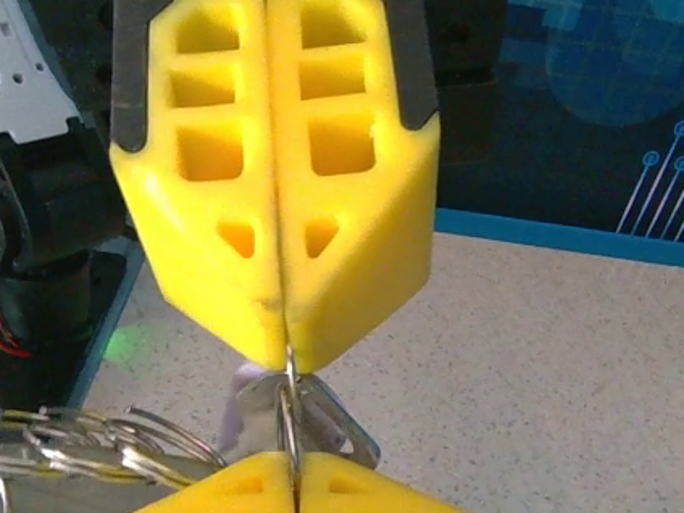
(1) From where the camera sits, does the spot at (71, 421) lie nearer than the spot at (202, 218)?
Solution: no
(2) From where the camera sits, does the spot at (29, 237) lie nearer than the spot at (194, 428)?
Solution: yes
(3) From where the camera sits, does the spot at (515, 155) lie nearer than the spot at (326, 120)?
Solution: no
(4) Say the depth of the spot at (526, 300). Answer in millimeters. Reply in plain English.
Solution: The distance between the lens and the spot at (526, 300) is 601 millimetres.
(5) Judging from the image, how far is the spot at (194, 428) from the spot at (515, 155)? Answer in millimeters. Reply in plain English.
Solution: The vector from the spot at (194, 428) to the spot at (515, 155) has a length of 487 millimetres.
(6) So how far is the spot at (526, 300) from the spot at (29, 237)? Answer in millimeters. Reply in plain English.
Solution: The Euclidean distance from the spot at (526, 300) to the spot at (29, 237) measures 435 millimetres.
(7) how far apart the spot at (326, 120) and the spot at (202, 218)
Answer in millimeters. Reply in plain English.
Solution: The spot at (202, 218) lies at a distance from the spot at (326, 120) of about 24 millimetres.
